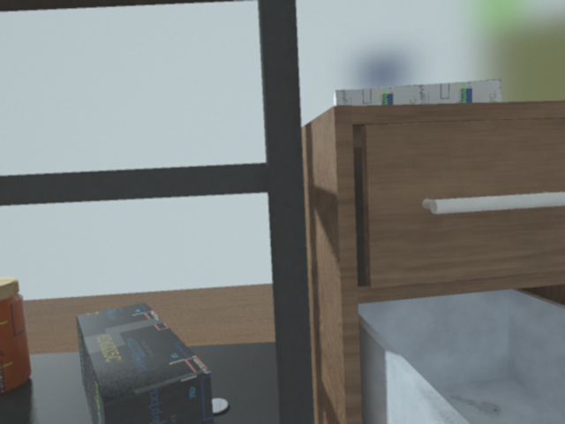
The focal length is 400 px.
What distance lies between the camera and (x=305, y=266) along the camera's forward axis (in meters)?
0.22

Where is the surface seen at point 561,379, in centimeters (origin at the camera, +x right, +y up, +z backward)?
(28.1, -16.9, -40.5)

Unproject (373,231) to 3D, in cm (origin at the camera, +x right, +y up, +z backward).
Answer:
(7.7, -1.7, -33.8)

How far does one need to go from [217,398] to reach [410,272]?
209 millimetres

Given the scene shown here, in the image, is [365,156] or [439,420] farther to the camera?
[365,156]

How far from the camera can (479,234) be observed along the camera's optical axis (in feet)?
1.16

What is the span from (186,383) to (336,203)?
0.18 m

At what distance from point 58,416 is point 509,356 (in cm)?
48.5

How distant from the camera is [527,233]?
35.9cm

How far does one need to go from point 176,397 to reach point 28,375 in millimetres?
252

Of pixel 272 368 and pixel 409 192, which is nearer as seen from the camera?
pixel 409 192

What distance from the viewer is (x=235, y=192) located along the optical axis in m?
0.22

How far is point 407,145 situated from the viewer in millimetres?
336

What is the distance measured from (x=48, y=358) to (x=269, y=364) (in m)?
0.27

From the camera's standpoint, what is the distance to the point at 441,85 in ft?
1.48

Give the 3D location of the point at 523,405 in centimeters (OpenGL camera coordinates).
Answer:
(25.5, -20.4, -42.5)

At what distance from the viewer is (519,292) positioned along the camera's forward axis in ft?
1.50

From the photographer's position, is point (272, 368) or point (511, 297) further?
point (511, 297)

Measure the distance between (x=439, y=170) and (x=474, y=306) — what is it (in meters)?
0.21

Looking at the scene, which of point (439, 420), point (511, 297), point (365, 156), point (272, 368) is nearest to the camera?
point (439, 420)

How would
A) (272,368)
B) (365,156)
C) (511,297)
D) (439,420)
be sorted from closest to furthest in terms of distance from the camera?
(439,420) → (365,156) → (272,368) → (511,297)

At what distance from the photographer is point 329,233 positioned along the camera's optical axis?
0.38 metres

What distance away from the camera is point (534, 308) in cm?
43.4
